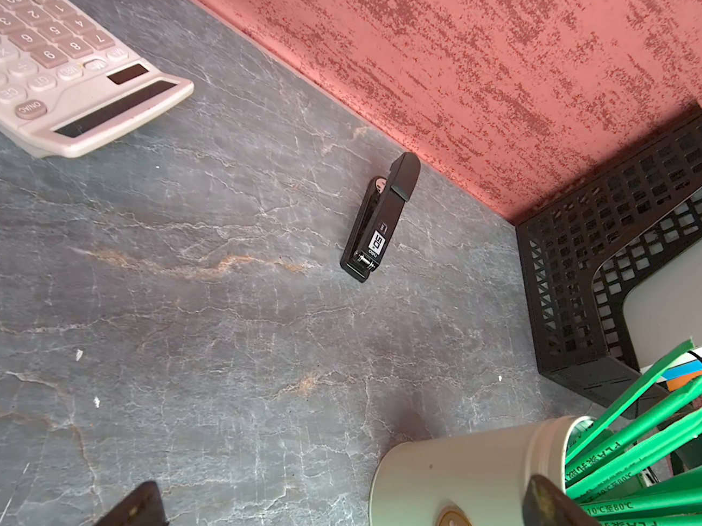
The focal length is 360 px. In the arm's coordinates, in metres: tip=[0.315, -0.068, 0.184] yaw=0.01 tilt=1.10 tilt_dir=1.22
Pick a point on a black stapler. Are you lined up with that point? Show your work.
Black stapler: at (388, 193)
Where the gripper would land if it went straight down: (183, 505)
Offset right in the image ≈ 0.139 m
Offset up in the image ≈ 0.267 m
Image right, in the arm's axes = (cos(yaw), sin(yaw)) = (cos(0.01), sin(0.01)) = (1.000, 0.010)
Image up, in the arm's axes = (-sin(yaw), cos(yaw)) = (-0.010, 1.000)
Move = offset right · image right + offset up · image up = 0.139 · (1.000, 0.010) + 0.267 · (-0.010, 1.000) = (0.136, 0.268) m
Target = tip + move = (0.315, -0.068) + (0.136, 0.268) = (0.451, 0.200) m
Length of the move = √(0.136² + 0.268²) = 0.301 m
Lined up (within 0.02 m)? 0.301 ≥ 0.02, so no
